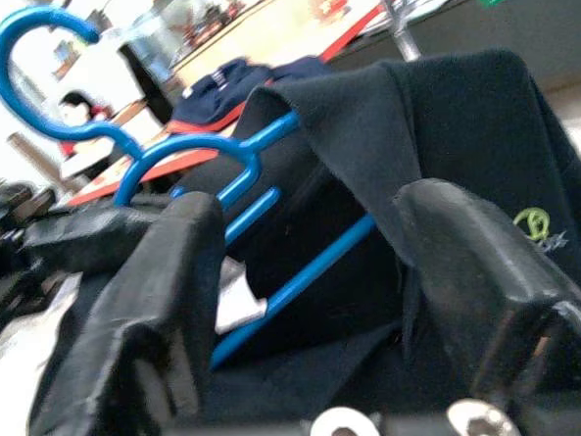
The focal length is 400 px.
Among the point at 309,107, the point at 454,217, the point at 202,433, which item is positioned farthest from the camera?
the point at 309,107

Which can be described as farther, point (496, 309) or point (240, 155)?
point (240, 155)

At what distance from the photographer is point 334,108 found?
0.173m

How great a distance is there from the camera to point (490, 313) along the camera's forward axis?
0.065 m

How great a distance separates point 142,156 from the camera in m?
0.188

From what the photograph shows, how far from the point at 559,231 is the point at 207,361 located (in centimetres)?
22.6

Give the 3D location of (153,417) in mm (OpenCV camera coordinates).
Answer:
(-24, 35, 70)

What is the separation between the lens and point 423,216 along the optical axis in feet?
0.288

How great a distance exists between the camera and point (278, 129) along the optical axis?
0.617ft

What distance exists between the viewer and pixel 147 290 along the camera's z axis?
2.46 inches

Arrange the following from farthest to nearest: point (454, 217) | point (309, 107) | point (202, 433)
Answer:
point (309, 107) > point (454, 217) > point (202, 433)

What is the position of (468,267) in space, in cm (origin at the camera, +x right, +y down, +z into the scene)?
(3.2, 0.9, 7.0)

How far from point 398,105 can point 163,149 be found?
0.364ft

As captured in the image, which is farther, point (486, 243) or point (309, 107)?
point (309, 107)

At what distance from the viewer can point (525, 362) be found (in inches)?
2.47

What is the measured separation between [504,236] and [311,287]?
15.9cm

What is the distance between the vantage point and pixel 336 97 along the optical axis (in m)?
0.173

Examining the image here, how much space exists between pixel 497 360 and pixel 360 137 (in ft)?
0.400

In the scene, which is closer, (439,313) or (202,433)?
(202,433)

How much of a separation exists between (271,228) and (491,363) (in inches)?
6.08

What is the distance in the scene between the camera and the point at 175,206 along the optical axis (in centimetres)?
8.5

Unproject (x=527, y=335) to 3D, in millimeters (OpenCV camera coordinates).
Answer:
(37, 18, 61)
